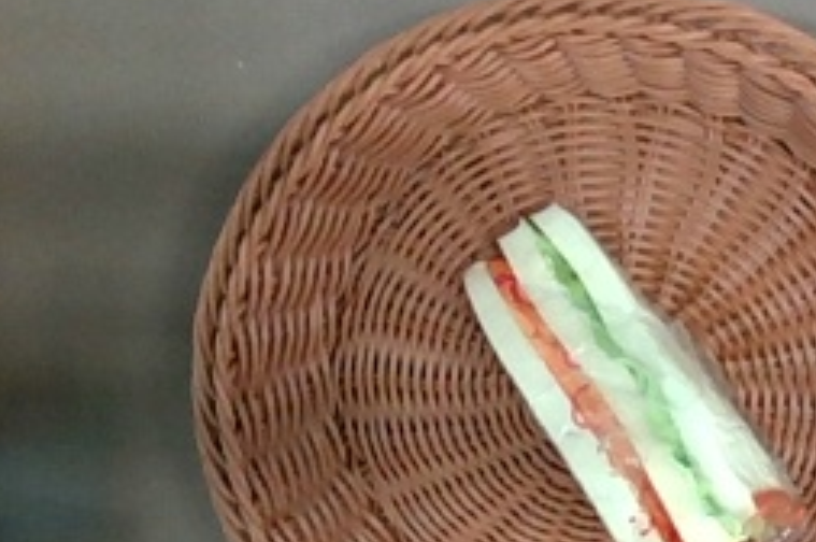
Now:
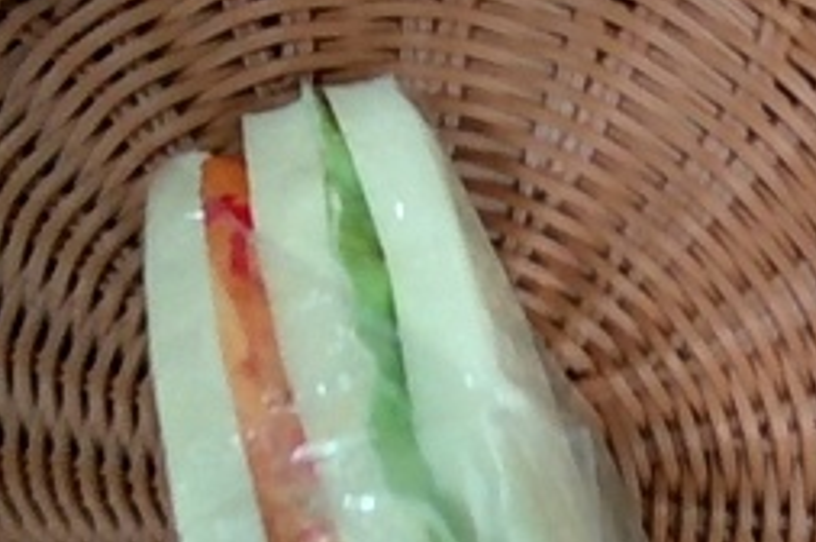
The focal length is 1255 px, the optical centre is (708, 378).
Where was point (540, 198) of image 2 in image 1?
[632, 236]
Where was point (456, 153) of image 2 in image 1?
[591, 227]
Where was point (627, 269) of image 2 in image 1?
[680, 256]
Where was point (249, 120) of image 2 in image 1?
[500, 240]
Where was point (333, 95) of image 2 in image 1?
[534, 218]
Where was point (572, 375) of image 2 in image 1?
[670, 312]
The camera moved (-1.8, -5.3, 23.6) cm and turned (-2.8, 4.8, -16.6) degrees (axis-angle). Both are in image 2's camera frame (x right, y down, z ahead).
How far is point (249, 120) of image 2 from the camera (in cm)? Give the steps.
In image 1: (500, 240)
Lens distortion: small
Corrected for the turn = (500, 240) rotated by (2.8, -4.8, 16.6) degrees = (448, 105)
Parallax in x = 448 - 249 = 199 px
Pixels from centre = 448 - 708 = -260 px
Depth = (focal length * move right - pixels from centre * move ahead) / parallax = (1255 * (-1.8) - (-260) * 23.6) / 199 = (-2259 - (-6136)) / 199 = 3877 / 199 = 19.5 cm
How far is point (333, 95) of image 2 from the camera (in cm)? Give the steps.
In image 1: (534, 218)
Lens distortion: small
Corrected for the turn = (534, 218) rotated by (2.8, -4.8, 16.6) degrees = (488, 94)
Parallax in x = 488 - 333 = 155 px
Pixels from centre = 488 - 708 = -220 px
Depth = (focal length * move right - pixels from centre * move ahead) / parallax = (1255 * (-1.8) - (-220) * 23.6) / 155 = (-2259 - (-5192)) / 155 = 2933 / 155 = 18.9 cm
